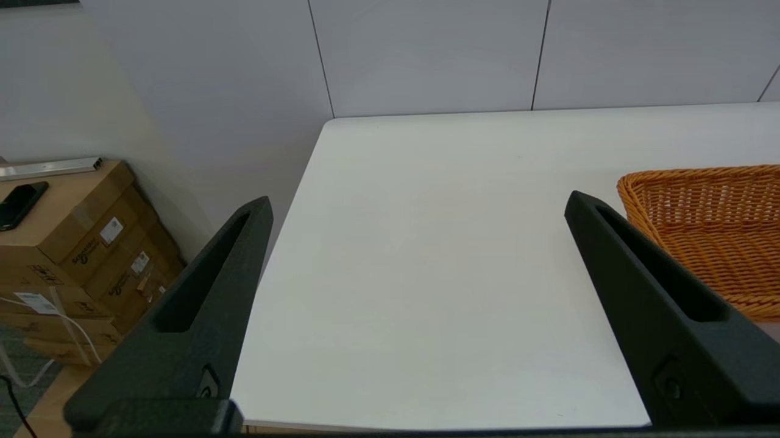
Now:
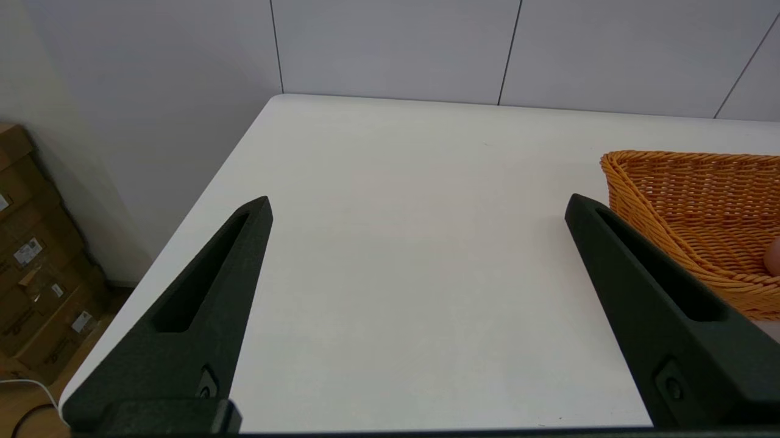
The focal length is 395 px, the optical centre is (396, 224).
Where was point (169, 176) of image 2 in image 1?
[242, 193]
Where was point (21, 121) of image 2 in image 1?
[123, 157]
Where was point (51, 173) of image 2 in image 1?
[149, 196]
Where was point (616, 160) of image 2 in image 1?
[632, 184]
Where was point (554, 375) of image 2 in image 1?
[572, 375]
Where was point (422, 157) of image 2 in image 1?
[460, 177]
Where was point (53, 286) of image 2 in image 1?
[160, 287]
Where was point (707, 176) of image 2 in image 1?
[723, 188]
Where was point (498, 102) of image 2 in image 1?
[531, 107]
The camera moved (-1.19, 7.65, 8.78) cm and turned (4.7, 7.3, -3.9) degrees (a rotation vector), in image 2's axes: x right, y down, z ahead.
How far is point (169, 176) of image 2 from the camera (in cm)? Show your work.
Same point in image 1: (242, 193)
Lens distortion: small
Corrected for the turn = (242, 193) rotated by (-4.7, -7.3, 3.9) degrees = (183, 212)
Parallax in y = 212 - 176 = 36 px
Pixels from centre = 212 - 224 = -12 px
Depth = (focal length * move down - pixels from centre * move ahead) / parallax = (395 * 7.65 - (-12) * 8.78) / 36 = (3021.75 - (-105.36)) / 36 = 3127.11 / 36 = 86.9 cm
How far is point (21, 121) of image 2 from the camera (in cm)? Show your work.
Same point in image 1: (123, 157)
Lens distortion: small
Corrected for the turn = (123, 157) rotated by (-4.7, -7.3, 3.9) degrees = (50, 163)
Parallax in y = 163 - 121 = 42 px
Pixels from centre = 163 - 224 = -61 px
Depth = (focal length * move down - pixels from centre * move ahead) / parallax = (395 * 7.65 - (-61) * 8.78) / 42 = (3021.75 - (-535.58)) / 42 = 3557.33 / 42 = 84.7 cm
